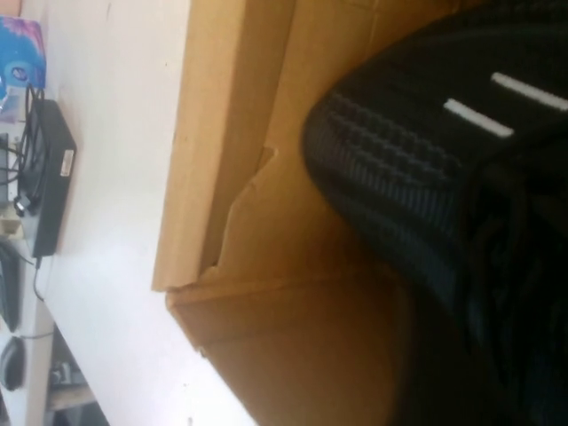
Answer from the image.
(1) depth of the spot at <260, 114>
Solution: 18.9 cm
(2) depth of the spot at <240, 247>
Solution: 21.1 cm
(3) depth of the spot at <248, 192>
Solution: 20.1 cm
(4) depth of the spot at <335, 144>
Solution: 18.6 cm
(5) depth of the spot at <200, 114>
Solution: 18.1 cm
